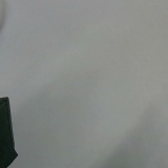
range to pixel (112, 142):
170 millimetres.
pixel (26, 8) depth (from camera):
236 millimetres.
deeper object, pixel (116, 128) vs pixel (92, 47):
Pixel (92, 47).
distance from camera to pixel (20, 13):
232 millimetres.
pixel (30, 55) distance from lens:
207 millimetres.
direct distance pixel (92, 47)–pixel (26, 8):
79 millimetres.
